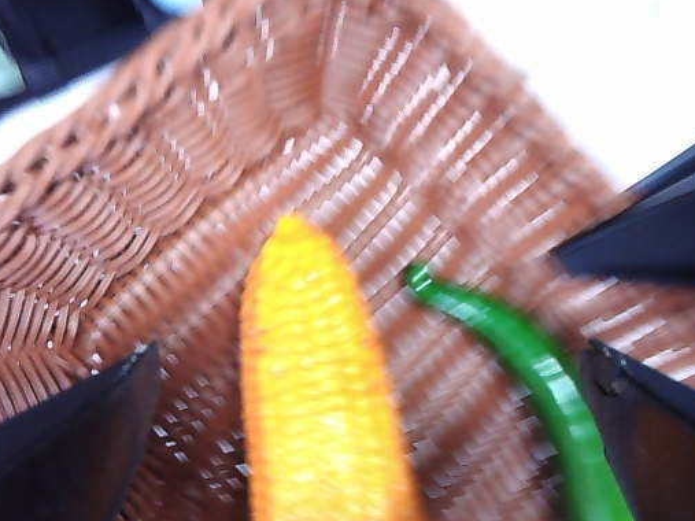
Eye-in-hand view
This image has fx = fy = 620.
the bumpy orange-yellow corn cob horizontal side vs hand: left
end effector approach distance the bumpy orange-yellow corn cob (millimetres): 30
gripper-frame up/down to the bumpy orange-yellow corn cob (millimetres; use signs: + is up): -63
